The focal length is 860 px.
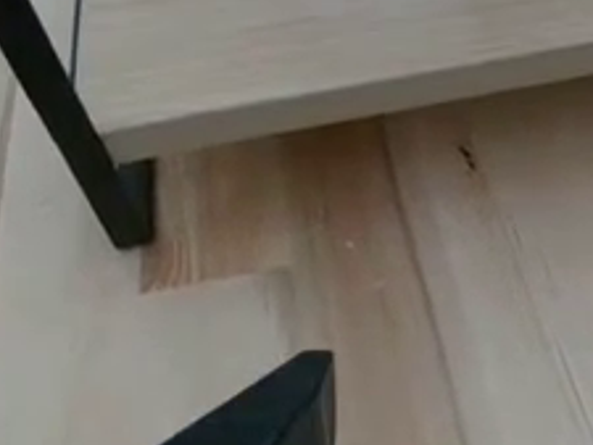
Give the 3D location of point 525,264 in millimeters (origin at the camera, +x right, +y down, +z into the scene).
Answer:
(65, 12, 238)

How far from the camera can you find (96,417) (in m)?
0.231

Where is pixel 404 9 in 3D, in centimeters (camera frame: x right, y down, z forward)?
(3.2, -6.1, 24.7)

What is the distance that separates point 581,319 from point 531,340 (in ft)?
0.050

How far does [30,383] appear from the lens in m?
0.242

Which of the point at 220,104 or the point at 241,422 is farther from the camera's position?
the point at 220,104

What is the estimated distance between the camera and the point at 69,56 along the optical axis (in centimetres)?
26.6

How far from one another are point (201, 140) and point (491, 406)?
10.3 centimetres

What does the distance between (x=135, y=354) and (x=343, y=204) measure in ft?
0.241

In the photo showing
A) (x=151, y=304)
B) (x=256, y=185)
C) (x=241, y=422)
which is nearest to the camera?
(x=241, y=422)

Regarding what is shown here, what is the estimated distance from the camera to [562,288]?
9.06 inches

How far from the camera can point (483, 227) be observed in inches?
9.80

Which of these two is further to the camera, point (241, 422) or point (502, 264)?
point (502, 264)

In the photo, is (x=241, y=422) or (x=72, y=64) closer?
(x=241, y=422)

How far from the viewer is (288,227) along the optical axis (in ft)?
0.859

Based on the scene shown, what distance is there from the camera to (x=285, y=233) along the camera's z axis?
0.260 metres

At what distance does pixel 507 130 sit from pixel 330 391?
0.190m

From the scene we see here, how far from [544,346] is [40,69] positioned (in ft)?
0.464

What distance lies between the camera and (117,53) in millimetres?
253

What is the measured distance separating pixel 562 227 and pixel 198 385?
11.0cm

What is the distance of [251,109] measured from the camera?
23.2 centimetres

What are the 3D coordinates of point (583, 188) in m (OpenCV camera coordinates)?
(0.087, -0.010, 0.251)

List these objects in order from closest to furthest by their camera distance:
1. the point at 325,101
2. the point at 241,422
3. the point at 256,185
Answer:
the point at 241,422 → the point at 325,101 → the point at 256,185
